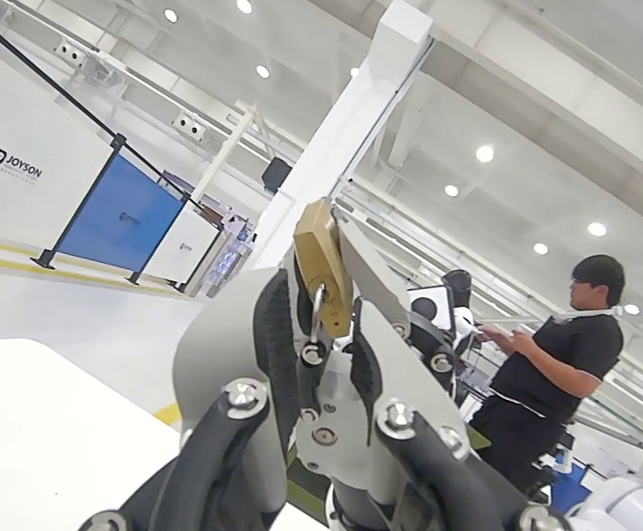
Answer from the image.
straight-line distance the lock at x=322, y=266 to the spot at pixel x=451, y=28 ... 6.0 metres
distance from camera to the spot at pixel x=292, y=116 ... 7.3 metres
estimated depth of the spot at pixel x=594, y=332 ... 1.5 metres
